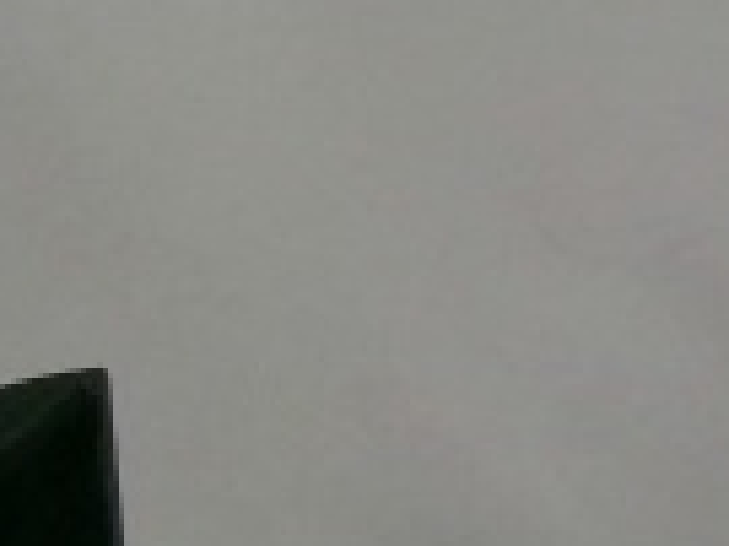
- the surface at [666, 305] distance from lens: 19.1cm
- the surface at [99, 289] z distance from camera: 25.1cm
- the surface at [35, 67] camera distance: 31.8cm
- the surface at [434, 278] camera distance: 21.6cm
